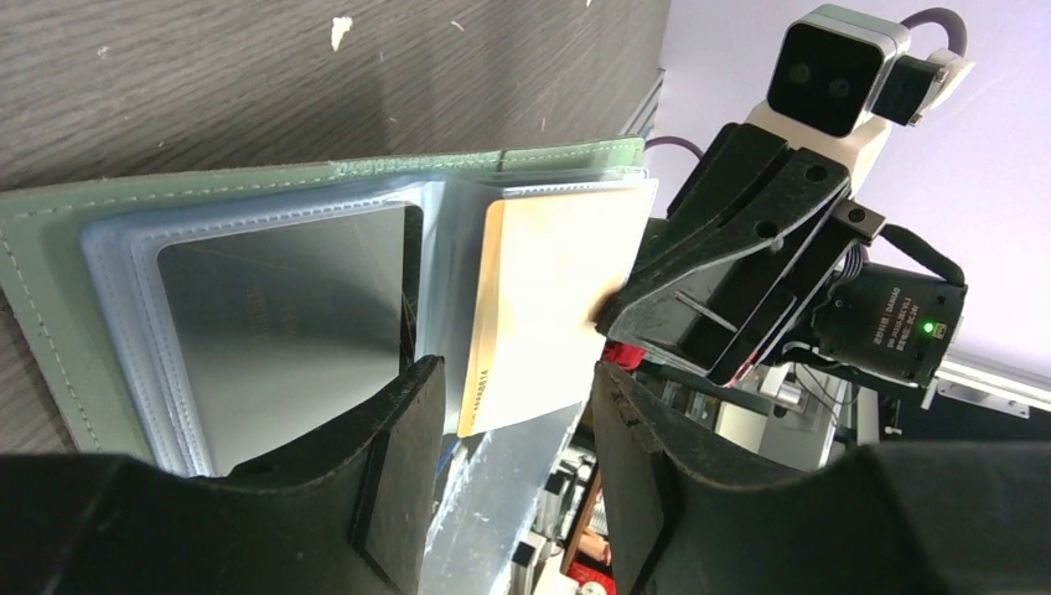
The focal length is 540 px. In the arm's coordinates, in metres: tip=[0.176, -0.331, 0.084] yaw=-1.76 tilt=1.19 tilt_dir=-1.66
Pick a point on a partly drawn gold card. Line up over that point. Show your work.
Partly drawn gold card: pixel (547, 311)
Going straight down, the gripper lands at: (462, 347)
Offset right in the picture ≈ 0.024 m
Offset up in the picture ≈ -0.001 m
Picture right, in the arm's axes = (cos(yaw), sin(yaw)) = (cos(-1.76), sin(-1.76)) = (-0.188, -0.982)
Picture up, in the arm's axes = (-sin(yaw), cos(yaw)) = (0.982, -0.188)
Move = offset right × picture right + offset up × picture up = 0.024 × (-0.188, -0.982) + (-0.001) × (0.982, -0.188) = (-0.005, -0.023) m
Target = tip + move = (0.176, -0.331) + (-0.005, -0.023) = (0.171, -0.354) m
Distance to move = √((-0.005)² + (-0.023)²) = 0.024 m
Already lined up (within 0.02 m)? 0.024 ≥ 0.02, so no
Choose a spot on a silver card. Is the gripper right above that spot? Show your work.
Silver card: pixel (285, 336)
Going straight down, the gripper lands at: (462, 347)
Offset right in the picture ≈ -0.036 m
Offset up in the picture ≈ 0.036 m
Picture right, in the arm's axes = (cos(yaw), sin(yaw)) = (cos(-1.76), sin(-1.76)) = (-0.188, -0.982)
Picture up, in the arm's axes = (-sin(yaw), cos(yaw)) = (0.982, -0.188)
Move = offset right × picture right + offset up × picture up = -0.036 × (-0.188, -0.982) + 0.036 × (0.982, -0.188) = (0.042, 0.029) m
Target = tip + move = (0.176, -0.331) + (0.042, 0.029) = (0.218, -0.302) m
Distance to move = √(0.042² + 0.029²) = 0.051 m
Lined up (within 0.02 m)? 0.051 ≥ 0.02, so no
